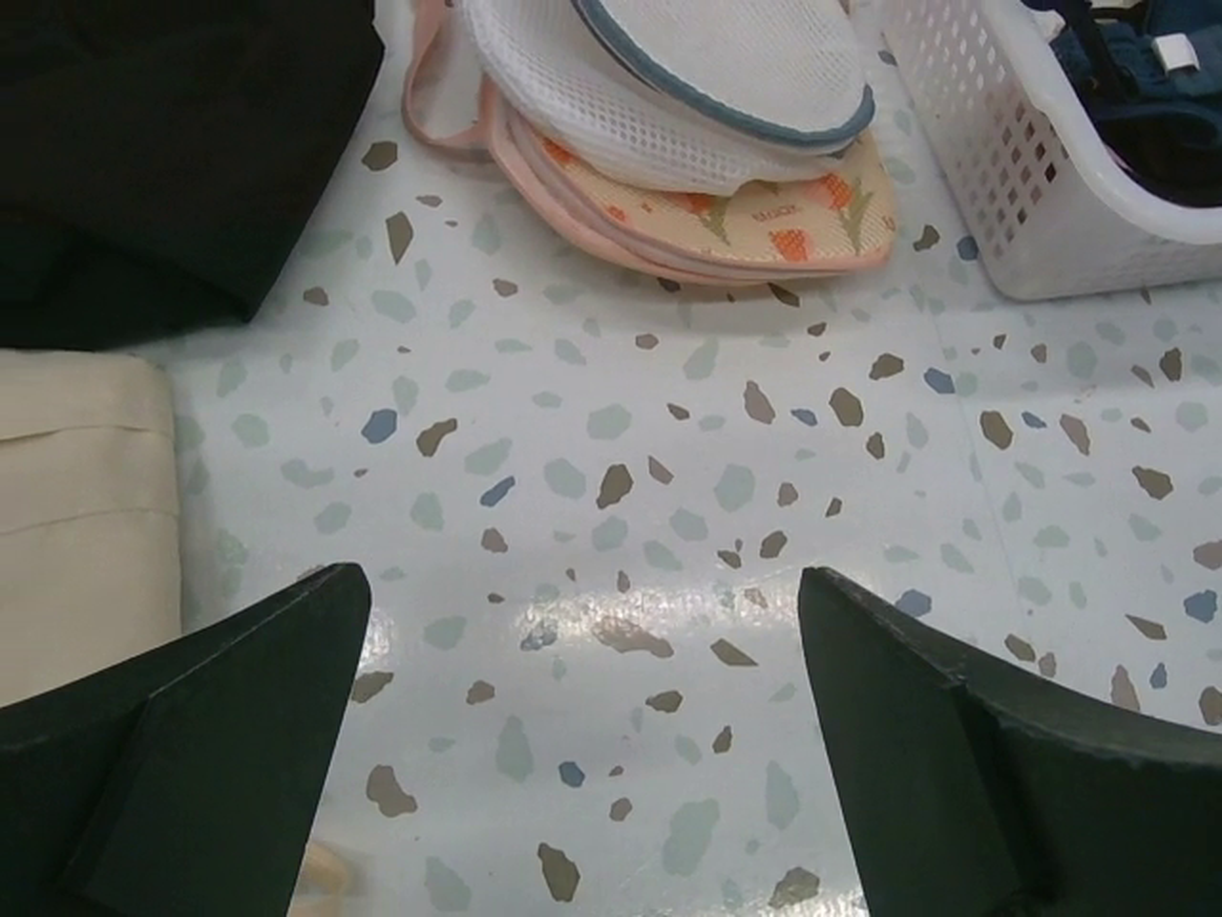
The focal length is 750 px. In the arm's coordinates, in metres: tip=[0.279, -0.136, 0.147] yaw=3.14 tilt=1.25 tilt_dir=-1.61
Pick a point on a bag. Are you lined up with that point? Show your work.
Bag: at (176, 132)
Where the gripper would land, going straight down: (552, 676)
Gap right in the picture: about -0.145 m
Gap up in the picture: about 0.179 m
Picture right, in the arm's axes = (cos(yaw), sin(yaw)) = (cos(3.14), sin(3.14)) = (-1.000, 0.002)
Picture up, in the arm's axes = (-sin(yaw), cos(yaw)) = (-0.002, -1.000)
Move = gap right * picture right + gap up * picture up = -0.145 * (-1.000, 0.002) + 0.179 * (-0.002, -1.000) = (0.145, -0.179) m
Target = tip + move = (0.279, -0.136) + (0.145, -0.179) = (0.424, -0.315) m
Length of the move = sqrt(0.145^2 + (-0.179)^2) = 0.230 m
Lined up (within 0.02 m)? 0.230 >= 0.02, so no
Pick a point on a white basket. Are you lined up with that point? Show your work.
White basket: at (1062, 224)
Where the gripper would land, going straight down: (552, 676)
Gap right in the picture: about 0.195 m
Gap up in the picture: about 0.169 m
Picture right, in the arm's axes = (cos(yaw), sin(yaw)) = (cos(3.14), sin(3.14)) = (-1.000, 0.002)
Picture up, in the arm's axes = (-sin(yaw), cos(yaw)) = (-0.002, -1.000)
Move = gap right * picture right + gap up * picture up = 0.195 * (-1.000, 0.002) + 0.169 * (-0.002, -1.000) = (-0.195, -0.169) m
Target = tip + move = (0.279, -0.136) + (-0.195, -0.169) = (0.084, -0.305) m
Length of the move = sqrt((-0.195)^2 + (-0.169)^2) = 0.258 m
Lined up (within 0.02 m)? 0.258 >= 0.02, so no
